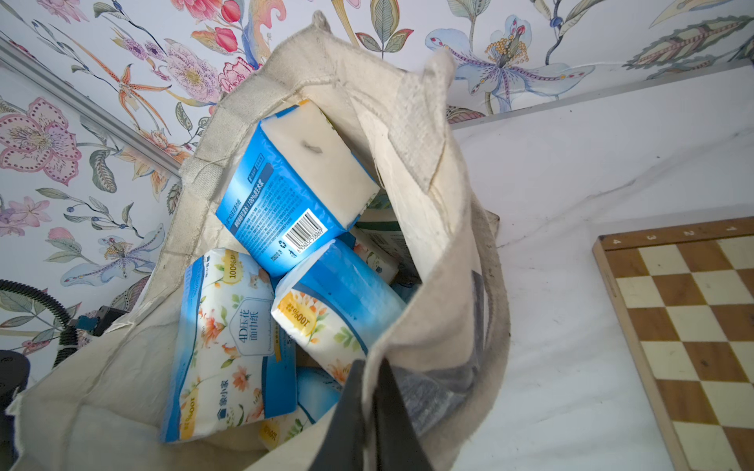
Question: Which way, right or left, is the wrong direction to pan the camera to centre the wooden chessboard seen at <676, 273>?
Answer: Left

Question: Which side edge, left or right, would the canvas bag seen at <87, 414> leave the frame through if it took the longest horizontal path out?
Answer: Right

